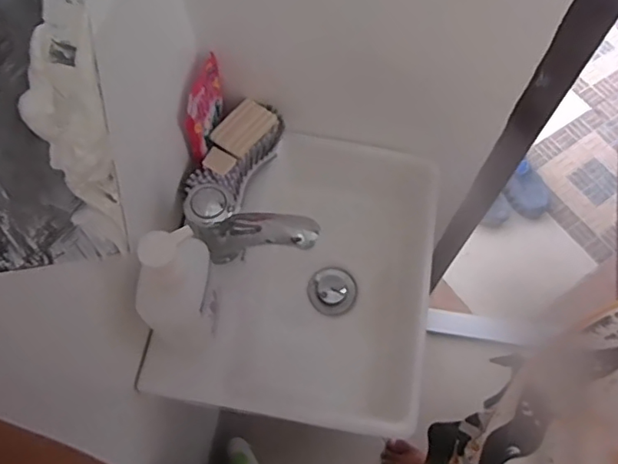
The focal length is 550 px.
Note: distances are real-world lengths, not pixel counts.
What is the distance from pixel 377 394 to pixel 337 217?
23.5 cm

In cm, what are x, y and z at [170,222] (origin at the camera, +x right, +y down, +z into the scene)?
(-15.6, -1.1, 61.6)

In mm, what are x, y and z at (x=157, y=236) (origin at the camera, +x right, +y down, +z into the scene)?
(-120, 4, 433)

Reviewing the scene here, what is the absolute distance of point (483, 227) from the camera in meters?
1.80

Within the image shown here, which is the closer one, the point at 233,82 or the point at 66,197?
the point at 66,197

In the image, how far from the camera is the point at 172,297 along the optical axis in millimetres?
482

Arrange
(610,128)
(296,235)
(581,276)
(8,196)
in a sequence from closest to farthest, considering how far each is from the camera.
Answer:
1. (8,196)
2. (296,235)
3. (581,276)
4. (610,128)

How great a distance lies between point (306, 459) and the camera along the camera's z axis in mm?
1362

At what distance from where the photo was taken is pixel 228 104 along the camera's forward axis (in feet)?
2.23

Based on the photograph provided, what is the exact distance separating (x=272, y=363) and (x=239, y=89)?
332 mm

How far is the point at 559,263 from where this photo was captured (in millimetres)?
1778

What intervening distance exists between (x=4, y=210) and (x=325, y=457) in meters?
1.30

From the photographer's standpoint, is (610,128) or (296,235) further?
(610,128)

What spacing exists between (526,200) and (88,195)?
179.8 centimetres

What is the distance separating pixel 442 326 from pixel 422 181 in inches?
39.81

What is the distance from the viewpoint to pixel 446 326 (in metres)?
1.63

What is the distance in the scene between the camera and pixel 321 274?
750mm

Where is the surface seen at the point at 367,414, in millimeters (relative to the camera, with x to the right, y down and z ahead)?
(69, 216, 648)

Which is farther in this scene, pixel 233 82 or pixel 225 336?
pixel 233 82

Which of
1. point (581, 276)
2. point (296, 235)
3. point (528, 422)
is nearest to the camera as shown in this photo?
point (528, 422)

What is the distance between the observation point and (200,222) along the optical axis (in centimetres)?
55.4

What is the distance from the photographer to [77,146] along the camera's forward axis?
206mm
